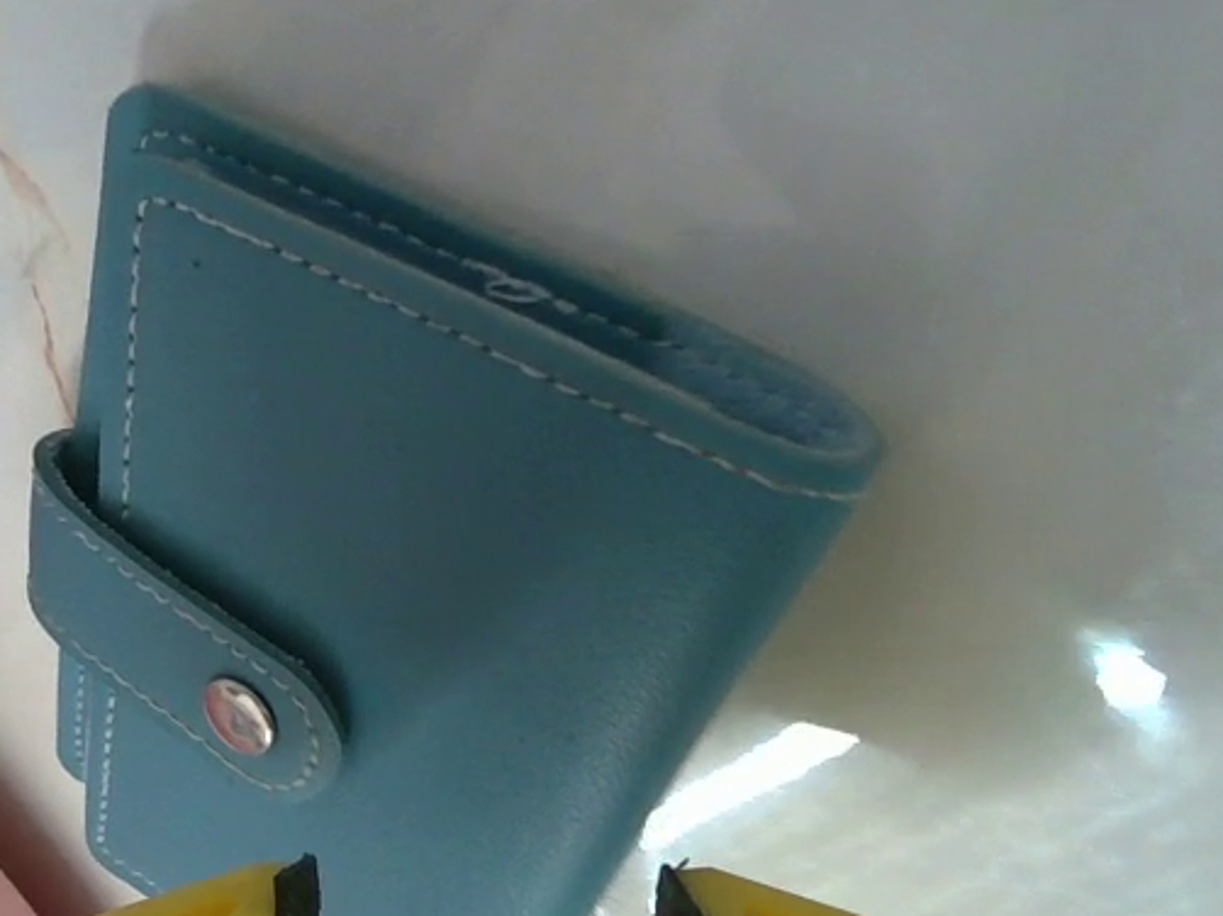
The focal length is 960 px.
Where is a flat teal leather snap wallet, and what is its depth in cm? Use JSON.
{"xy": [456, 590], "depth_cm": 8.8}
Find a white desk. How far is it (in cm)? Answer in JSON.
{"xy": [1068, 349], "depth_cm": 7.7}
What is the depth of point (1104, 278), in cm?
7.3
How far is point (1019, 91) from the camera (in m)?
0.070
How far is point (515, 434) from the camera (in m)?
0.079
